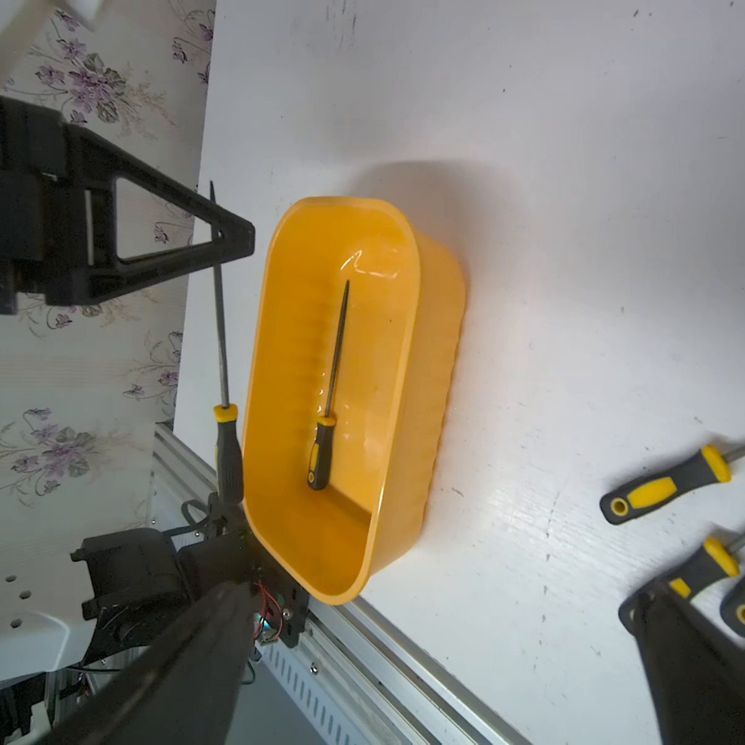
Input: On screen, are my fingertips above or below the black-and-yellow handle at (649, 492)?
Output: Below.
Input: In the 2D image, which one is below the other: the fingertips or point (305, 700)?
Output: Point (305, 700).
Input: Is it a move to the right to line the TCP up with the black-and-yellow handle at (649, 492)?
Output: Yes.
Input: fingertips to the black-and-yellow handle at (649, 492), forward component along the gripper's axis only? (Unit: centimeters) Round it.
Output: 10
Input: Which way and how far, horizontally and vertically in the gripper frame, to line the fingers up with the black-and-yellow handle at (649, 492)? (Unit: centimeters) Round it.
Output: 10 to the right, 5 down
